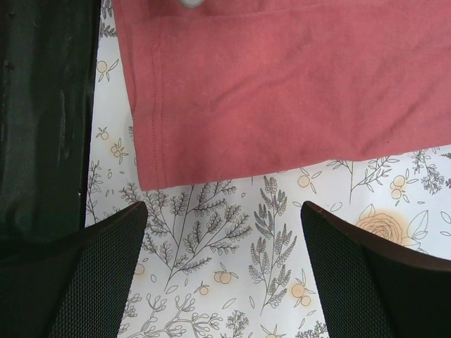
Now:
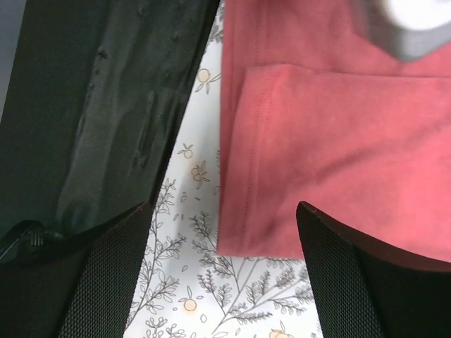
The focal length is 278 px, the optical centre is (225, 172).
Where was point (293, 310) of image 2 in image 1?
[228, 249]
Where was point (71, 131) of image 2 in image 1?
out of view
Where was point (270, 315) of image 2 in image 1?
[210, 259]
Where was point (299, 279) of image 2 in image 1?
[226, 220]
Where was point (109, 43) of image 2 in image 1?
[13, 56]
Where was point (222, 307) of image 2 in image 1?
[167, 263]
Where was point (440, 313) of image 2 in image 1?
on the gripper
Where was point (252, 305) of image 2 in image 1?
[192, 254]
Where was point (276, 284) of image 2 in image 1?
[208, 231]
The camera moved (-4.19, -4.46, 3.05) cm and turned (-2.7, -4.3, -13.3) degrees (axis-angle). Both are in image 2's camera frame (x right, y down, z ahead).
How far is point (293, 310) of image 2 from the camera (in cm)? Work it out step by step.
Match in image 1: (228, 249)
Lens distortion: small
Without the rotation = (228, 249) rotated by (2.7, 4.3, 13.3) degrees = (232, 236)
Disparity in y = 236 − 310 = -74 px
Pixels from centre = 236 − 172 = 64 px
Depth = (focal length × move down − pixels from centre × move ahead) / disparity = (278 × (-4.46) − 64 × 3.05) / (-74) = (-1239.88 − 195.2) / (-74) = -1435.08 / (-74) = 19.4 cm
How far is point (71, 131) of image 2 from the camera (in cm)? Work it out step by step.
Match in image 1: out of view, so can't triangulate
Depth ≈ 19.0 cm
